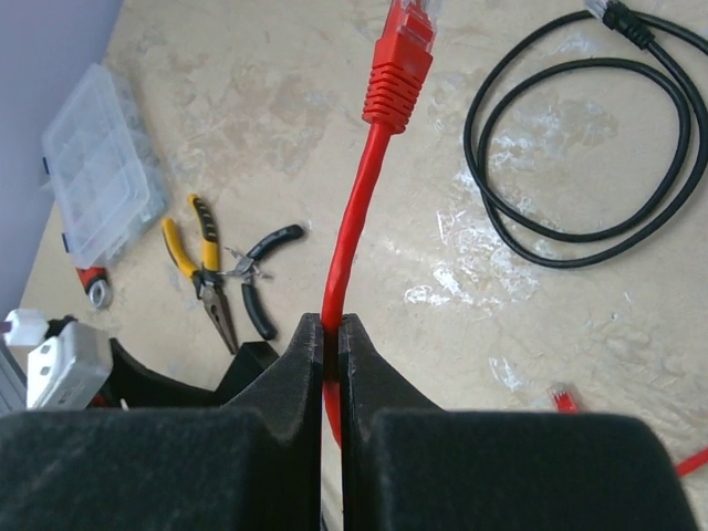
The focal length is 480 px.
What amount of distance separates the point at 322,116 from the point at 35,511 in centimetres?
40.5

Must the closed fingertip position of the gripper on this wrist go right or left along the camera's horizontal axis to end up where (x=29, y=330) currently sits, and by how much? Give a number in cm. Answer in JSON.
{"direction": "left", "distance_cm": 18.7}

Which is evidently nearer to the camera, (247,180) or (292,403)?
(292,403)

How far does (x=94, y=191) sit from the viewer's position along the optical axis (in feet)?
1.685

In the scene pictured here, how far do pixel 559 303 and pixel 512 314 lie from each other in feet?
0.094

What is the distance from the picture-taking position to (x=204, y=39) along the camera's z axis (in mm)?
503

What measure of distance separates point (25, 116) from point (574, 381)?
70.3cm

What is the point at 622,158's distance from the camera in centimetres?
28.6

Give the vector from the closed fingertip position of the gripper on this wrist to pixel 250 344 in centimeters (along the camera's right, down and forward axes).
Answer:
(-7.9, 3.8, 24.9)

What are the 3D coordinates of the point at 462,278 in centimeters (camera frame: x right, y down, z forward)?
(7.4, 0.9, 32.9)

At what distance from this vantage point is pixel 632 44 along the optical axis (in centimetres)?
29.1

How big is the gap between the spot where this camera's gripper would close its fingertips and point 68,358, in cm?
19.2

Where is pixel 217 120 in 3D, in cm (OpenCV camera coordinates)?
(-13.7, -14.6, 47.8)

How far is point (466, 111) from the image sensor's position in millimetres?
341

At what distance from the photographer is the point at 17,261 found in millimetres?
683

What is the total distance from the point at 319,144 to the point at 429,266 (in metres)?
0.147

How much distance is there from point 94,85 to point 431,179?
0.418m

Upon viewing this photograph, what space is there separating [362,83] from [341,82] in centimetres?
2.1

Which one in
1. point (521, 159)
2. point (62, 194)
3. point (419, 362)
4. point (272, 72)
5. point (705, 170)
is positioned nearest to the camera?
point (705, 170)

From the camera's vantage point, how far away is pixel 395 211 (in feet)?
1.187

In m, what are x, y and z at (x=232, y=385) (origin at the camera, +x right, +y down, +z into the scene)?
(-0.101, 0.099, 0.393)

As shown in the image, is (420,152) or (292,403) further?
(420,152)

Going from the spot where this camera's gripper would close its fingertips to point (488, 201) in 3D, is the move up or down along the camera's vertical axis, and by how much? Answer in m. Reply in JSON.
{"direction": "up", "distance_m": 0.070}

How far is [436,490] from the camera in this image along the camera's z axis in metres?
0.031

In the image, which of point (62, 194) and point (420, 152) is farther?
point (62, 194)

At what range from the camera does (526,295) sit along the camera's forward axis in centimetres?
30.6

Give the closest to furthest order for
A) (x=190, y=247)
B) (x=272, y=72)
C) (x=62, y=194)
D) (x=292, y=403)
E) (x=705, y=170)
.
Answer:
(x=292, y=403) → (x=705, y=170) → (x=272, y=72) → (x=190, y=247) → (x=62, y=194)
